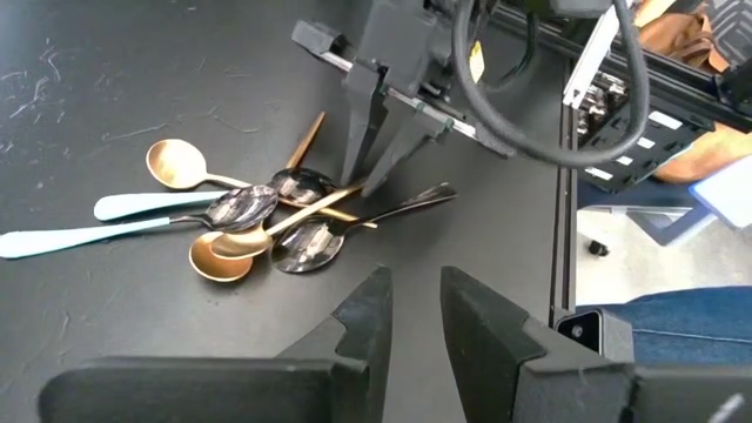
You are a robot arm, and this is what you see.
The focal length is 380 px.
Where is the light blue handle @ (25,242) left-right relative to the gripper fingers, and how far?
23.5 cm left.
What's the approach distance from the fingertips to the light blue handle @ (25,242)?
12.1 cm.
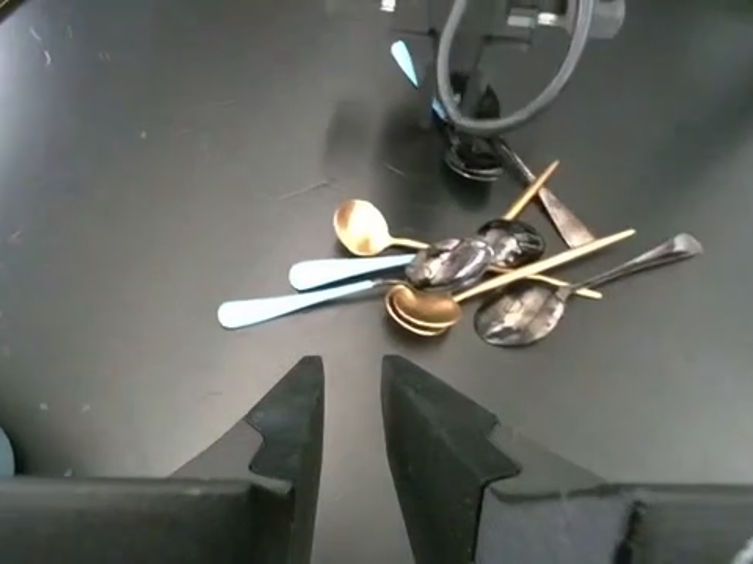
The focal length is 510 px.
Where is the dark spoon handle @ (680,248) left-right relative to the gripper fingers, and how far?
24.1 cm right.
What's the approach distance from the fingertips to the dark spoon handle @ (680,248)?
22.9 cm.
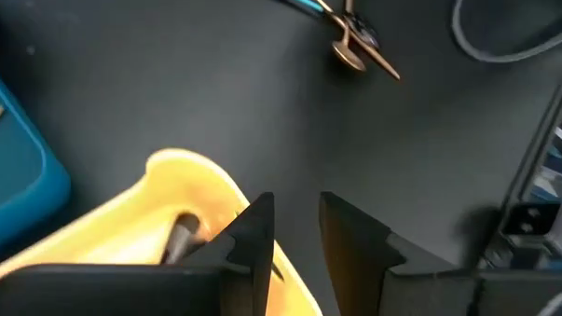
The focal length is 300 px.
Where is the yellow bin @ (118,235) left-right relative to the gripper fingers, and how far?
11.3 cm left.
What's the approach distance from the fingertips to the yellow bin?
7.8 cm.
